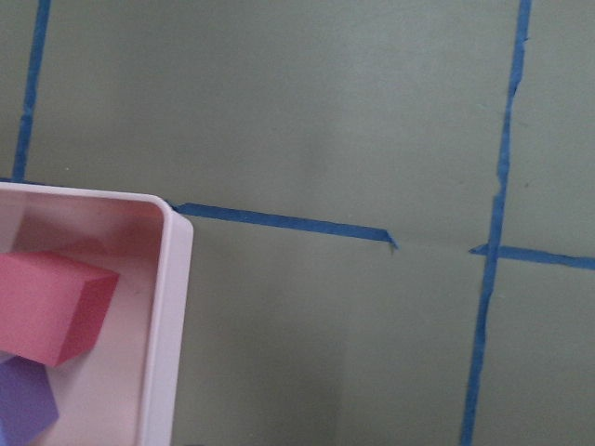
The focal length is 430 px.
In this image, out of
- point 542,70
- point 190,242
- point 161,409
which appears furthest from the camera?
point 542,70

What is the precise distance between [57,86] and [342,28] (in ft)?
0.80

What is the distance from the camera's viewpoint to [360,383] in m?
0.35

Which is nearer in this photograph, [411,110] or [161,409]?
[161,409]

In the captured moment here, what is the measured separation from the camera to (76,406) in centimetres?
34.8

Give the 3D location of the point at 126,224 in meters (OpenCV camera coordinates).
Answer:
(-0.141, 0.002, 0.353)

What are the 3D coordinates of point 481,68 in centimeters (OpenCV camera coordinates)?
(15.5, -13.0, 36.4)

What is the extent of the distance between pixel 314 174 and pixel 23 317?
23.5 cm

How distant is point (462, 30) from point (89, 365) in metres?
0.42

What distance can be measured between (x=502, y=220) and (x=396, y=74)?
152 millimetres

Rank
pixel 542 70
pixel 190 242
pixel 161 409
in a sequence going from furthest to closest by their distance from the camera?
pixel 542 70 > pixel 190 242 > pixel 161 409

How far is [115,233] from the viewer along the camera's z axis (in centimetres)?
35.3

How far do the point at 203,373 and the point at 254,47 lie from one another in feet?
0.90

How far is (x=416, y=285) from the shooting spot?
0.36 metres

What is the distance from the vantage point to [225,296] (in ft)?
1.16

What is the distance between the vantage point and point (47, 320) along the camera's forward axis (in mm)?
290

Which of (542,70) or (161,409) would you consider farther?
(542,70)

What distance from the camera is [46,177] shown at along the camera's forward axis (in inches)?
13.97

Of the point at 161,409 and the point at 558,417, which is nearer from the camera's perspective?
the point at 161,409

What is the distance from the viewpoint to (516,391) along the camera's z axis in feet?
1.17

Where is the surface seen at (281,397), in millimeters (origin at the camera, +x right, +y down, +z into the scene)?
(-14, 144, 353)

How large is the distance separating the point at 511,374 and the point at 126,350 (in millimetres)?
318

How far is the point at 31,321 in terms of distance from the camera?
0.29 m
